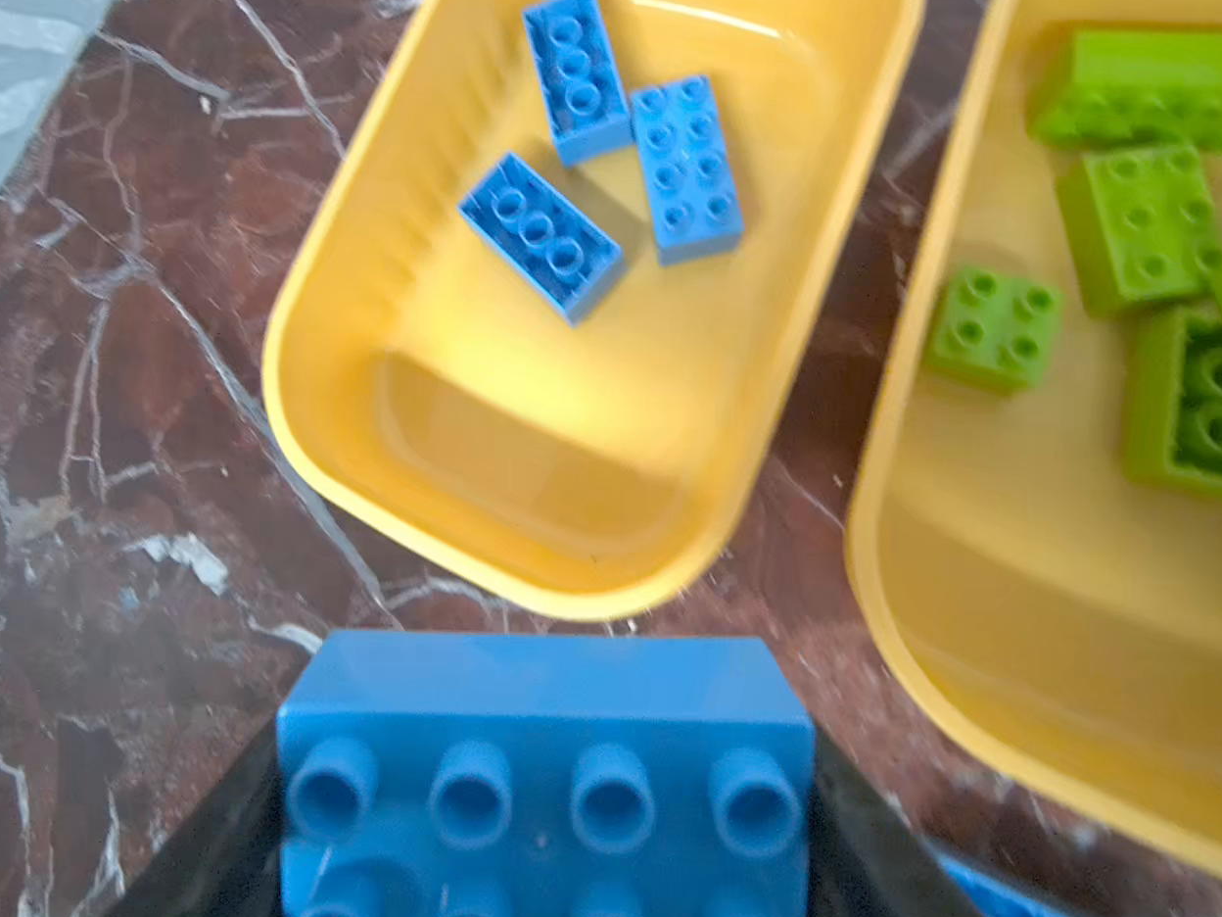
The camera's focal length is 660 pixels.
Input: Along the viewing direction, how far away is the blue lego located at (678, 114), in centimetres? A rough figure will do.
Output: 26 centimetres.
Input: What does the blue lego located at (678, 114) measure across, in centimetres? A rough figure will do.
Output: 3 centimetres.
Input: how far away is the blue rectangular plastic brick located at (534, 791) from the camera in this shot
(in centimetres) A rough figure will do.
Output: 7 centimetres.
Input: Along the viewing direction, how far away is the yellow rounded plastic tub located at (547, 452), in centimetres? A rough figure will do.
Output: 26 centimetres.
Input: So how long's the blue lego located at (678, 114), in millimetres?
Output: 67 millimetres.
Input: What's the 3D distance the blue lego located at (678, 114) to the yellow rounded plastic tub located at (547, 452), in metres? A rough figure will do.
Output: 0.13 metres.
